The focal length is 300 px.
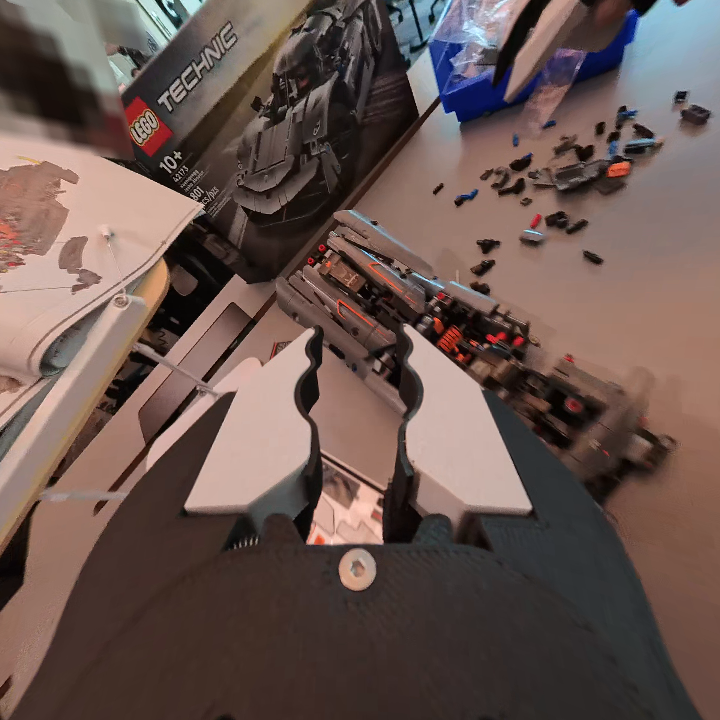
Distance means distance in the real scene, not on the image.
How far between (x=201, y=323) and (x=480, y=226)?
498 mm

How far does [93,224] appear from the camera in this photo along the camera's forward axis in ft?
0.976

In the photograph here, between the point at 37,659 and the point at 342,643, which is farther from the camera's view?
the point at 37,659

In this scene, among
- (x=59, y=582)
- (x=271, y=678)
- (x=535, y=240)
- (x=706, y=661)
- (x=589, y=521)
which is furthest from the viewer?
(x=59, y=582)

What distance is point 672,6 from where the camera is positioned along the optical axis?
13.70 inches

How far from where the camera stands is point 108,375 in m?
0.266

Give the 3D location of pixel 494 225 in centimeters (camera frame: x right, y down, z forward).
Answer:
(14.7, -14.7, 33.0)

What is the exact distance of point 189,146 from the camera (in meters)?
0.364

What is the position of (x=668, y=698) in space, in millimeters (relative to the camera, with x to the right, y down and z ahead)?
(41, 45, 40)

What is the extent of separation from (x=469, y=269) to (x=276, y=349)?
0.254m

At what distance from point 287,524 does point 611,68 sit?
1.818ft

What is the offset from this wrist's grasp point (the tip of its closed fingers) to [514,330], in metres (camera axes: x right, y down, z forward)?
(0.124, -0.008, 0.091)

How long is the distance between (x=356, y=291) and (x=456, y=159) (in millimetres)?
302

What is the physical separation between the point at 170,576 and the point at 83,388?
0.275 meters

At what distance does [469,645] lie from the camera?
0.041m

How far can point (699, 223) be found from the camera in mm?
232

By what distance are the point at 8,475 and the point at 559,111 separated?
0.633 m

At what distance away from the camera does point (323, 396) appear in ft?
1.110

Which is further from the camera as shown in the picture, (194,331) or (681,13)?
(194,331)

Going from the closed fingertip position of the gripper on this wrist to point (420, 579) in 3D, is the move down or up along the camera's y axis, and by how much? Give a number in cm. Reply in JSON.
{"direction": "down", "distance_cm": 5.0}

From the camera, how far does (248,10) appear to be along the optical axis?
1.105ft

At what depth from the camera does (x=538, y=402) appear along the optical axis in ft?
0.655

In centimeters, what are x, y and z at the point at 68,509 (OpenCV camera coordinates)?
(-47.6, 24.5, 49.4)

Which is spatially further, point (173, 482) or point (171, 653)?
point (173, 482)

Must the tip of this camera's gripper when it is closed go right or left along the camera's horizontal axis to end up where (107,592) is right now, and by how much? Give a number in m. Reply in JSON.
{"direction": "left", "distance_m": 0.042}

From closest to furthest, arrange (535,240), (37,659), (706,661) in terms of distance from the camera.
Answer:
(706,661), (535,240), (37,659)

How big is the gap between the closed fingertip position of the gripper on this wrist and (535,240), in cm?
24.1
